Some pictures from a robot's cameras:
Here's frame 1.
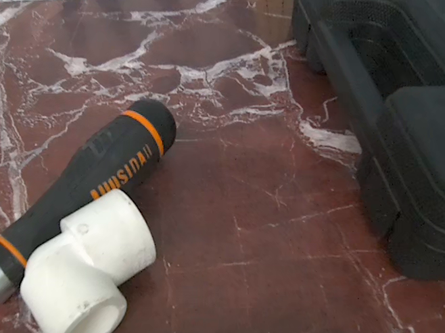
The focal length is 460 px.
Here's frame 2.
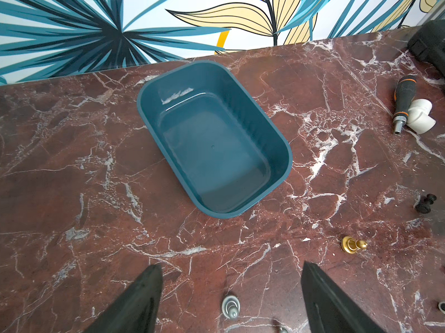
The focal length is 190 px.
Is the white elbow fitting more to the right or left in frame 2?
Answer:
right
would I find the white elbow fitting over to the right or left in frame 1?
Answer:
left
